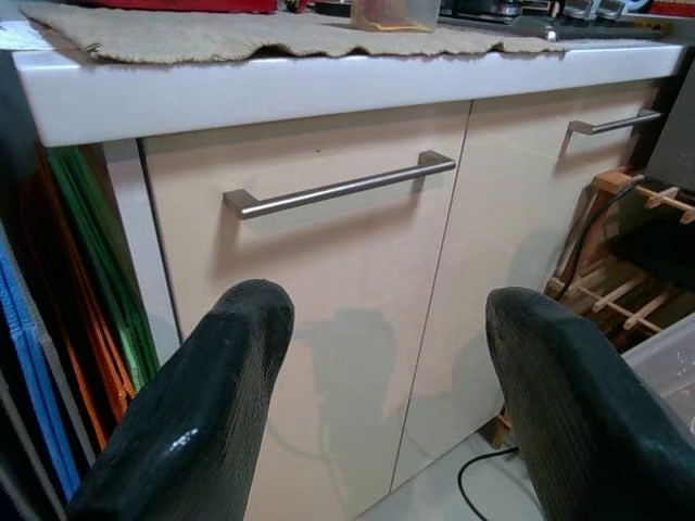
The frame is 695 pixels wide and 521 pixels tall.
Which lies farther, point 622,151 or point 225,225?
point 622,151

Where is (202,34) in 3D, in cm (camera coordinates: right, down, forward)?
(-10.0, -15.1, 29.4)

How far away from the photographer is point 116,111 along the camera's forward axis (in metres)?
0.23

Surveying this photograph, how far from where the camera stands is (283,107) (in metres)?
0.28

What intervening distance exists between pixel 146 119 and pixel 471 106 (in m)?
0.30

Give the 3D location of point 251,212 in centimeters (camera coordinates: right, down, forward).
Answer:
(-6.5, -3.1, 28.8)

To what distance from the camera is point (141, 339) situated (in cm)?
32.5

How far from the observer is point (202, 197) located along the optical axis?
291mm

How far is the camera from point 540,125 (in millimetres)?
507

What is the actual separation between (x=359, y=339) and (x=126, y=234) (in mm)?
289

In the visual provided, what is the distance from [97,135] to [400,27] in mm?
363

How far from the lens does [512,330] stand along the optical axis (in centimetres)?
8.9

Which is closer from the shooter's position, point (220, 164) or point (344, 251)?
point (220, 164)

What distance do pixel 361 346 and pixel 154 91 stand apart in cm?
35.2

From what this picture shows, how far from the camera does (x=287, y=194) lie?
329 millimetres

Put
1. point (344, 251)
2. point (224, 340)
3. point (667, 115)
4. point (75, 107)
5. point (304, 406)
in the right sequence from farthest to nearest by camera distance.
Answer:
1. point (667, 115)
2. point (304, 406)
3. point (344, 251)
4. point (75, 107)
5. point (224, 340)

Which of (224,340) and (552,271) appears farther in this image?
(552,271)

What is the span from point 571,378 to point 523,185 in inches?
20.77

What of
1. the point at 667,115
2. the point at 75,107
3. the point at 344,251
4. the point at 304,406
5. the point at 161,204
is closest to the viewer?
the point at 75,107

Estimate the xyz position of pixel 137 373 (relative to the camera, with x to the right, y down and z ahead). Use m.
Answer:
(-0.155, 0.083, 0.319)

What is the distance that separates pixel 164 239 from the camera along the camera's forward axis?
11.39 inches

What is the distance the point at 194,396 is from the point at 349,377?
480 millimetres

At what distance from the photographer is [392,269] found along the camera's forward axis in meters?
0.47
